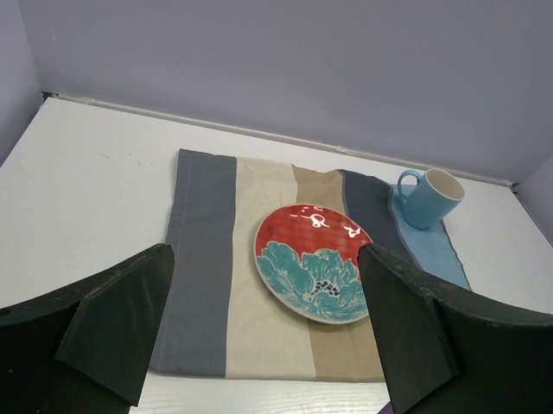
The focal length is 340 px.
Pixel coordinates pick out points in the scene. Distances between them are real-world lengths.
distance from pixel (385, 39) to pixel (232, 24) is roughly 27.9 cm
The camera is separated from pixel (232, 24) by 58.1 cm.
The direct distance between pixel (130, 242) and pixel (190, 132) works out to 28.3 cm.
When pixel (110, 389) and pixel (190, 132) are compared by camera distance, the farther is pixel (190, 132).
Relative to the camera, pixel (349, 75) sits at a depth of 66.8 cm.
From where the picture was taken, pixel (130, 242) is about 47.4 cm away.
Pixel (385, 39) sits 61.8 cm from the camera.
